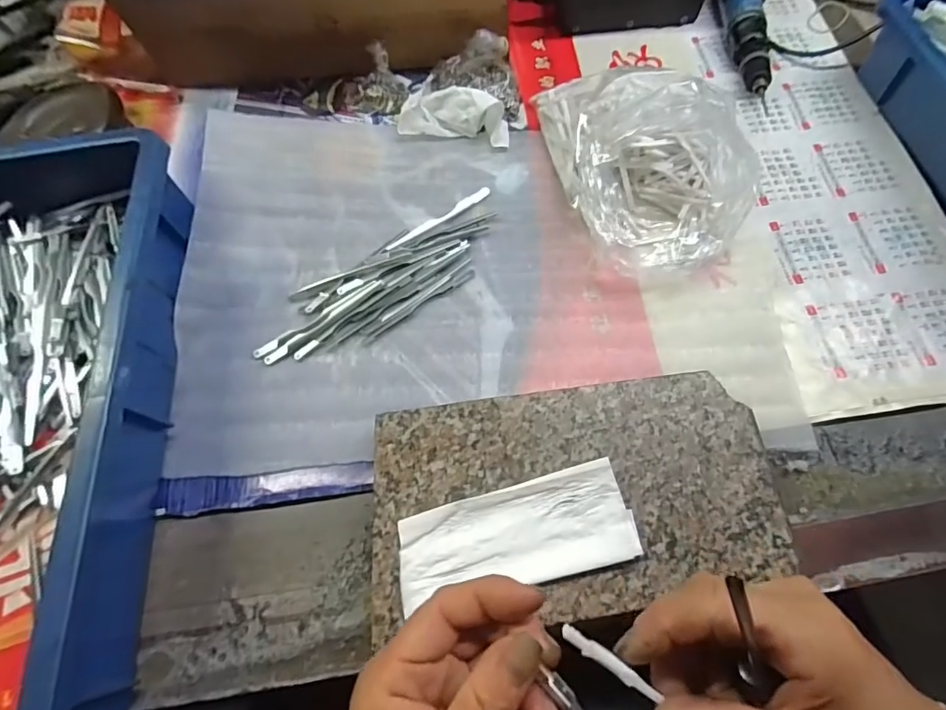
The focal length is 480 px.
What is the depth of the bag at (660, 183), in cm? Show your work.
Edges: (554, 167), (760, 168)
Actual size ≈ 16.9 cm
Size in pixels = sqrt((760 - 554)^2 + (168 - 167)^2) = 206 px
Distance = focal length * actual size / size in pixels = 480 * 16.9 / 206 = 39.4 cm
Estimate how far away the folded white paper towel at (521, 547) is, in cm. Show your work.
Edges: (399, 572), (631, 509)
Actual size ≈ 13.9 cm
Size in pixels = sqrt((631 - 399)^2 + (572 - 509)^2) = 240 px
Distance = focal length * actual size / size in pixels = 480 * 13.9 / 240 = 27.8 cm
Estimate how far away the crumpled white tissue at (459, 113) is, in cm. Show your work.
Edges: (396, 118), (509, 133)
Actual size ≈ 10.4 cm
Size in pixels = sqrt((509 - 396)^2 + (133 - 118)^2) = 114 px
Distance = focal length * actual size / size in pixels = 480 * 10.4 / 114 = 43.8 cm
